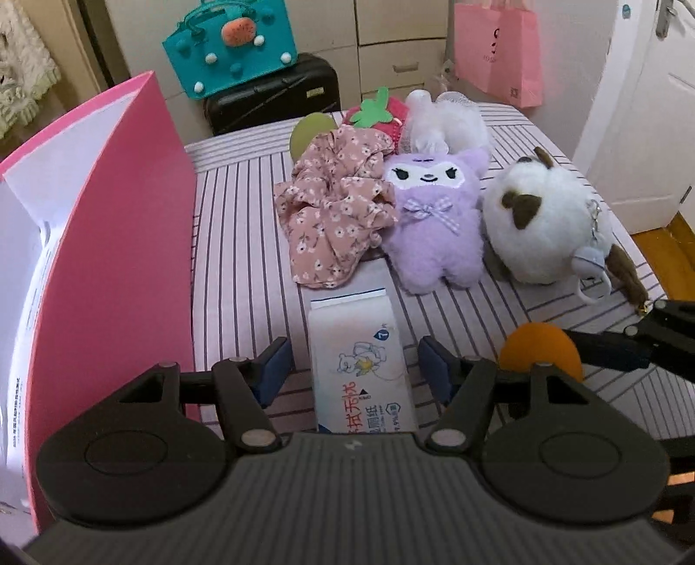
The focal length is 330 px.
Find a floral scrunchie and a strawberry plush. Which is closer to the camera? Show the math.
Floral scrunchie: at (335, 217), depth ≈ 15.3 cm
Strawberry plush: at (382, 115), depth ≈ 22.6 cm
Depths: 15.3 < 22.6
Closer: floral scrunchie
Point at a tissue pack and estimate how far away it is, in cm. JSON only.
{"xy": [363, 370], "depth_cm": 13.5}
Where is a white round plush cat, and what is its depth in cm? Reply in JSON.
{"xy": [547, 230], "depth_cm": 13.4}
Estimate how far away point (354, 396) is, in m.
0.129
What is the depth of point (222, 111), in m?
0.666
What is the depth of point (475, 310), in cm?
17.1
